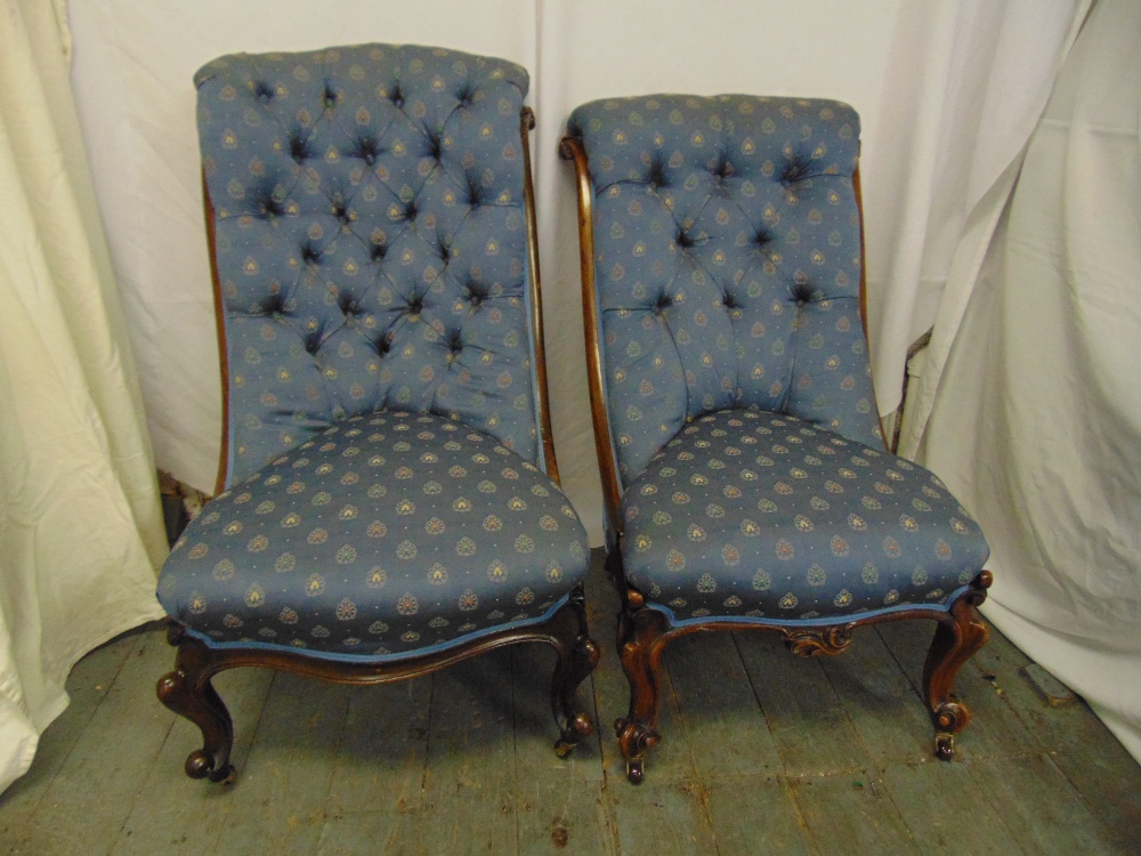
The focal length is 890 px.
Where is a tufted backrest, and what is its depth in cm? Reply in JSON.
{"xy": [370, 243], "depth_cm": 134.2}
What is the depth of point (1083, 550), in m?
1.41
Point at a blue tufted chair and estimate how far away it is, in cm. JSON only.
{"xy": [375, 387], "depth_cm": 134.6}
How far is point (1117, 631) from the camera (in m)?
1.38
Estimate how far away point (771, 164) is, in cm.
140.5
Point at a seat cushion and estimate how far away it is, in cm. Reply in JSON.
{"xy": [378, 544], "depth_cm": 107.1}
